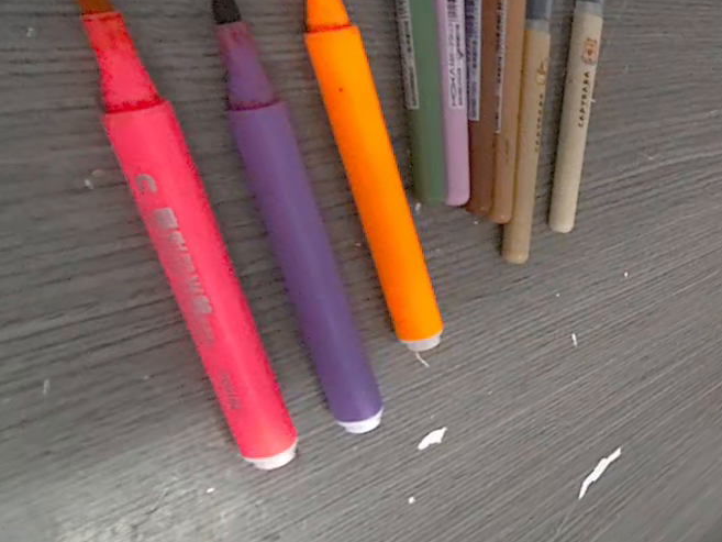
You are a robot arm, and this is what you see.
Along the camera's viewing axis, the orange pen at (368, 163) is 24 cm out.
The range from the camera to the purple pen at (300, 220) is 23 cm.
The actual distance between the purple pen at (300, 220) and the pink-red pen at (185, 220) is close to 3 cm.
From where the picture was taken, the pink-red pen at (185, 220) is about 21 cm away.
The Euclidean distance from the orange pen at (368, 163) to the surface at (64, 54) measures 8 cm.
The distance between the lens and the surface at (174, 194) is 21 cm.
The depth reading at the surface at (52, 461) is 22 cm.
